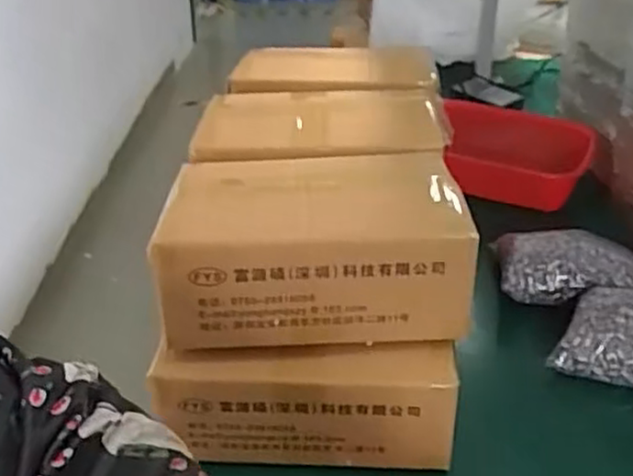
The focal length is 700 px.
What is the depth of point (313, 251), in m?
0.59
